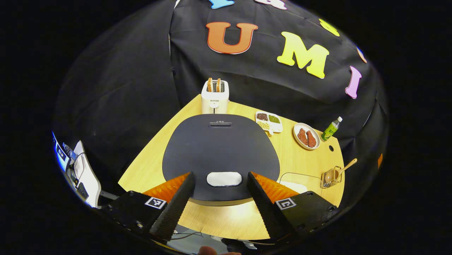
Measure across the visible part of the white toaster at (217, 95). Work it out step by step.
Physical span ≈ 11.2 cm
Opposite edges: (201, 95), (229, 95)
Span in the image = 229 − 201 = 28 px
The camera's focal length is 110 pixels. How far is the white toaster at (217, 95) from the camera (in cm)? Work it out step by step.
Distance from the camera = focal length × physical span ÷ span in the image = 110 × 11.2 ÷ 28 = 44.0 cm
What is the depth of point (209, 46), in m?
0.511
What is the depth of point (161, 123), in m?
0.820
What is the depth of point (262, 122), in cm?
54.2
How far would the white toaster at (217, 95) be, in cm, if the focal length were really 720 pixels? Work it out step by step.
Distance from the camera = focal length × physical span ÷ span in the image = 720 × 11.2 ÷ 28 = 288.0 cm
